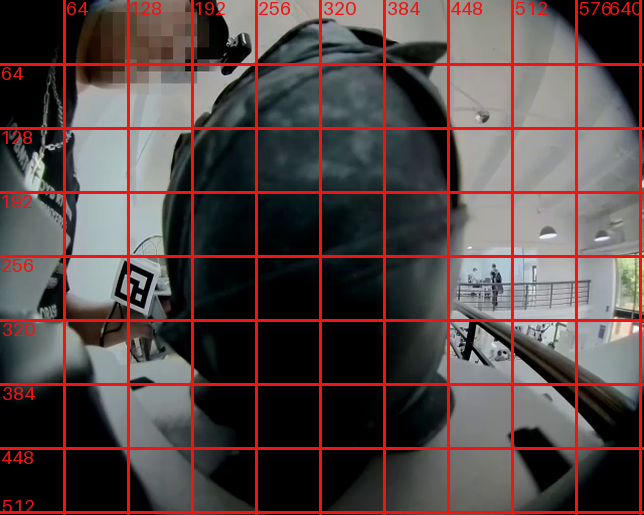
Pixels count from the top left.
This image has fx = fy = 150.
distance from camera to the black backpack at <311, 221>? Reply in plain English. Maybe 10.2 cm.
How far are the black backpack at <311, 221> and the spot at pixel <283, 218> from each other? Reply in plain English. Around 2.0 cm, point to point.
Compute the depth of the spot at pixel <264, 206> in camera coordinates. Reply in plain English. Maybe 10.3 cm.
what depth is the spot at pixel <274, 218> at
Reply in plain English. Estimated at 10.3 cm.
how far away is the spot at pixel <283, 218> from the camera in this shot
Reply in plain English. 10.3 cm from the camera.
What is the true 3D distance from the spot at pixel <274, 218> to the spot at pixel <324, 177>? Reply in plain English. 4.7 cm
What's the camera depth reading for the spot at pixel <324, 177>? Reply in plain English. The depth is 10.1 cm.
